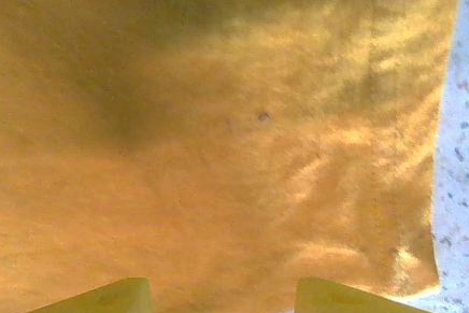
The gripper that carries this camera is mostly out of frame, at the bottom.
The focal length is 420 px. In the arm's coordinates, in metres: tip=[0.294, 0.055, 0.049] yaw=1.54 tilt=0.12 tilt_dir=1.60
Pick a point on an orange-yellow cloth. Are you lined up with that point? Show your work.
Orange-yellow cloth: at (168, 81)
Going straight down, the gripper lands at: (205, 199)
Error right in the picture ≈ -0.008 m
Error up in the picture ≈ 0.038 m
Picture right, in the arm's axes = (cos(yaw), sin(yaw)) = (cos(1.54), sin(1.54)) = (0.031, 1.000)
Picture up, in the arm's axes = (-sin(yaw), cos(yaw)) = (-1.000, 0.031)
Move = error right × picture right + error up × picture up = -0.008 × (0.031, 1.000) + 0.038 × (-1.000, 0.031) = (-0.038, -0.007) m
Goal = tip + move = (0.294, 0.055) + (-0.038, -0.007) = (0.256, 0.048) m
Distance to move = √((-0.038)² + (-0.007)²) = 0.039 m
Lined up (within 0.02 m)? 0.039 ≥ 0.02, so no
